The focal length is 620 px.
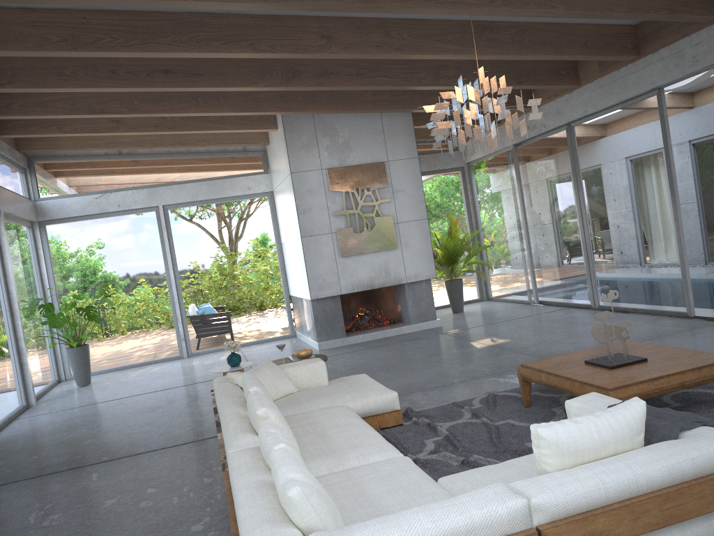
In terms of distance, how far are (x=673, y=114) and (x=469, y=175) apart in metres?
4.43

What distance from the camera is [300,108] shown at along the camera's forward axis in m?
8.61

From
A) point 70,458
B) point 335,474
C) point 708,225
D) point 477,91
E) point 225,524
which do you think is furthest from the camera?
point 708,225

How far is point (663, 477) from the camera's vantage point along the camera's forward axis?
2216 millimetres

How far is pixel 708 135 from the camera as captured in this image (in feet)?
38.4

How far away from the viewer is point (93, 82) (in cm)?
683

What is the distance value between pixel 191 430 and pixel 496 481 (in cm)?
373

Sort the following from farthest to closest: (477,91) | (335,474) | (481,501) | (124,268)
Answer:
(124,268) > (477,91) > (335,474) > (481,501)

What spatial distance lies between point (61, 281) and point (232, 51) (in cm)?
614

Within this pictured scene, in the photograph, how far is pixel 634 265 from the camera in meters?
8.18

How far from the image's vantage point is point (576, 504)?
83.6 inches

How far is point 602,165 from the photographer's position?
8468mm

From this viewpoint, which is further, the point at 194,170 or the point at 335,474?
the point at 194,170

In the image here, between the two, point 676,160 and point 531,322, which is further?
point 676,160

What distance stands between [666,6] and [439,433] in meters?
4.66

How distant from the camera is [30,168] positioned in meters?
10.2

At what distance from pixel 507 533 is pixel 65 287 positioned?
9907mm

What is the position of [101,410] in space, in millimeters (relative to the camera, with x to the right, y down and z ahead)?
(-3044, 1690, 7366)

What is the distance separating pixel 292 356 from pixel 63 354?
5.94 m

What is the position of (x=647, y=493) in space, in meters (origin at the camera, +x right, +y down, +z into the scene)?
(1.04, 0.80, 2.21)

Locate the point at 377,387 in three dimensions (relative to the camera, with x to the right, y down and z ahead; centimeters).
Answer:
(17, 96, 499)

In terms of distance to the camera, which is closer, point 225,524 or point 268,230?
point 225,524

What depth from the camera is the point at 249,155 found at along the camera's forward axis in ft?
36.6
